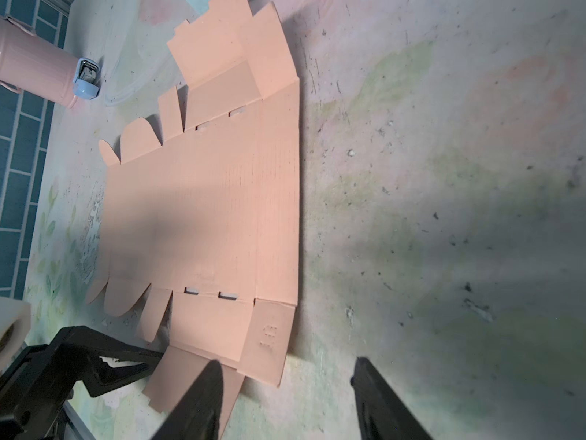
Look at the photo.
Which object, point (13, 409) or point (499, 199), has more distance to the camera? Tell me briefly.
That would be point (13, 409).
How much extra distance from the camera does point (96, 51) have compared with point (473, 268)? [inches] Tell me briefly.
Close to 12.8in.
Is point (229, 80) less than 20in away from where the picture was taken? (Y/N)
Y
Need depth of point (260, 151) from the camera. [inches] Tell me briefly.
Looks like 7.6in.
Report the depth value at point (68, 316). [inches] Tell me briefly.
Maybe 14.3in.
